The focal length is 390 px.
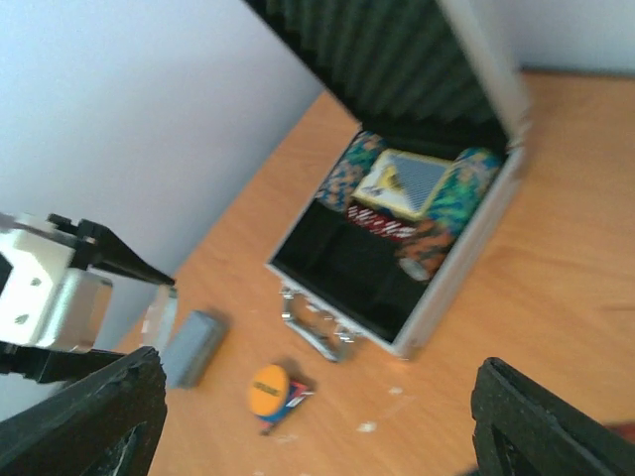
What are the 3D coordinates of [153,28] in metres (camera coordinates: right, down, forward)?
(-0.234, -0.298, 0.550)

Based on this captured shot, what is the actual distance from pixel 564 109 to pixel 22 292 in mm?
442

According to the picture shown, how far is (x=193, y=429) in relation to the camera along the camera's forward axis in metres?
0.436

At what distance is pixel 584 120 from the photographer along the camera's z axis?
344 millimetres

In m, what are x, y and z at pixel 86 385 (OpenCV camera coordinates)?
(-0.042, 0.027, 0.071)

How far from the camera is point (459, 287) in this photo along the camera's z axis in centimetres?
33.5

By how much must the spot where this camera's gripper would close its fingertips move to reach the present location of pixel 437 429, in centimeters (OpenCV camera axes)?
(8.8, 11.3, 19.3)

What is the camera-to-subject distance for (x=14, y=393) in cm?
64.4

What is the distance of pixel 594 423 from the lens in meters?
0.063

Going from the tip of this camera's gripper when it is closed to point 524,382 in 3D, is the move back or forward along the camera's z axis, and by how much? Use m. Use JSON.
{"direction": "back", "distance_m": 0.018}

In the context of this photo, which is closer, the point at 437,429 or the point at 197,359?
the point at 437,429

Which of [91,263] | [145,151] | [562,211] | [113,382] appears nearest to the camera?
[113,382]

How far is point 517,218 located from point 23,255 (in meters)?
0.352

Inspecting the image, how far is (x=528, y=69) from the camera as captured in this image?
1.365 ft

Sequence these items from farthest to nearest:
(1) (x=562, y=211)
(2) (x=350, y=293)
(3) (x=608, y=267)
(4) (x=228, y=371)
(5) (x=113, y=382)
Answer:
(4) (x=228, y=371) > (2) (x=350, y=293) > (1) (x=562, y=211) > (3) (x=608, y=267) > (5) (x=113, y=382)

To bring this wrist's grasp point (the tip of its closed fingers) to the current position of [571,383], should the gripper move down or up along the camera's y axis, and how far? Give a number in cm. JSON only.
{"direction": "down", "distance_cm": 6.5}

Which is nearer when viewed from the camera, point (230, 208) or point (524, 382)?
point (524, 382)

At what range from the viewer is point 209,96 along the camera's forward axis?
0.628 metres

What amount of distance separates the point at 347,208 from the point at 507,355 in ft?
0.726

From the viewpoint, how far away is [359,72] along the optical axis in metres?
0.389

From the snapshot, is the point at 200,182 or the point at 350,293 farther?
the point at 200,182

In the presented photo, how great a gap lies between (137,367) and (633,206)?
0.345 meters

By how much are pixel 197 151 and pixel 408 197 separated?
408mm

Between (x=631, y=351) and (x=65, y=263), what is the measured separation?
337 mm

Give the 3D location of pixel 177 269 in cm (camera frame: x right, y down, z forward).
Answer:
(-25.8, 6.1, 71.4)

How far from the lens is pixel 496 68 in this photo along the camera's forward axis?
0.914 feet

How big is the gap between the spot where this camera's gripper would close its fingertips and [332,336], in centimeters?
30.0
